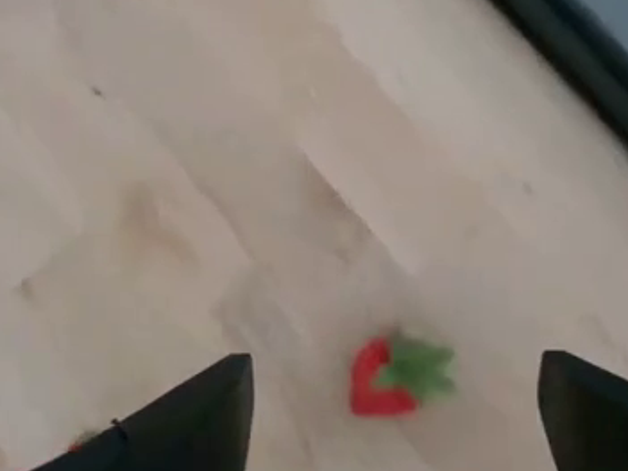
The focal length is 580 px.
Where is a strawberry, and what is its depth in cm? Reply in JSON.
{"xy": [401, 378], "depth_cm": 25.2}
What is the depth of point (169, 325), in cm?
26.1
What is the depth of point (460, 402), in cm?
25.2
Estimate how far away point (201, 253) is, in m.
0.264
